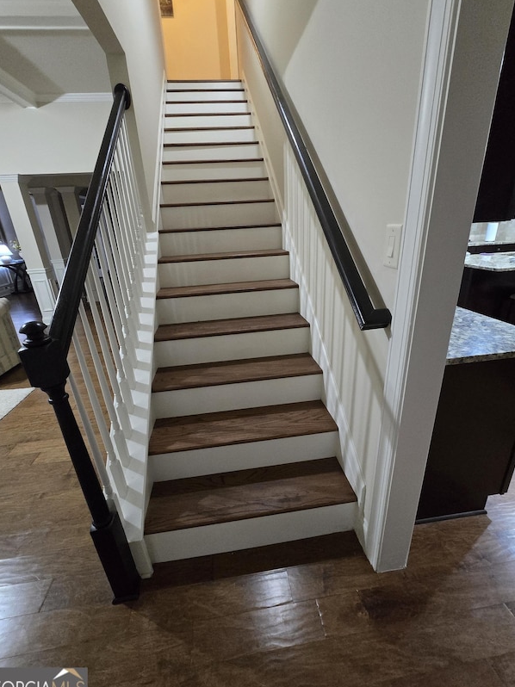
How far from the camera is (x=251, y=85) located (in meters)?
3.21

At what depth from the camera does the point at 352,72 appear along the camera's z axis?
1.11 metres

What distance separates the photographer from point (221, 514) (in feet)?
4.32

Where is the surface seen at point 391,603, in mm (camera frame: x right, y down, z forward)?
(477, 930, 1182)

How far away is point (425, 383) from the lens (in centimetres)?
98

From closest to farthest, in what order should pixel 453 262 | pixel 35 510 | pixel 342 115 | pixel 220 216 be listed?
pixel 453 262 < pixel 342 115 < pixel 35 510 < pixel 220 216

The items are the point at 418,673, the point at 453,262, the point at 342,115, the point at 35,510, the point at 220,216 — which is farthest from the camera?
the point at 220,216

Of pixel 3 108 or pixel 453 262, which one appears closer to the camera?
pixel 453 262

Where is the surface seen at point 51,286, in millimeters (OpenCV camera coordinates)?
(-2847, -794, 4392)

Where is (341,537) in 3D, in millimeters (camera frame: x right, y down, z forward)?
(359, 833, 1412)

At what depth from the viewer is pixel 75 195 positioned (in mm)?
5913

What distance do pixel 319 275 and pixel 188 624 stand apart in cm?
152

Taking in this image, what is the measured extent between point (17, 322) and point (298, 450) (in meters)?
5.49

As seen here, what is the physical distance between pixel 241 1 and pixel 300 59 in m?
2.09

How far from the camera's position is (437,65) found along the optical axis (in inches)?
27.3

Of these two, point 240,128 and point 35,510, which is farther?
point 240,128

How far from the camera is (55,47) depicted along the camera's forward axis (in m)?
2.62

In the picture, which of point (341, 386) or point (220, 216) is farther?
point (220, 216)

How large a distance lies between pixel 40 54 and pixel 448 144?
144 inches

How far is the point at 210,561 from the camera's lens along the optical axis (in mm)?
1333

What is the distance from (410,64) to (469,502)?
5.46 feet

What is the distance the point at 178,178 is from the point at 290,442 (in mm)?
2270

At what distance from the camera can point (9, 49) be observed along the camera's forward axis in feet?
8.51
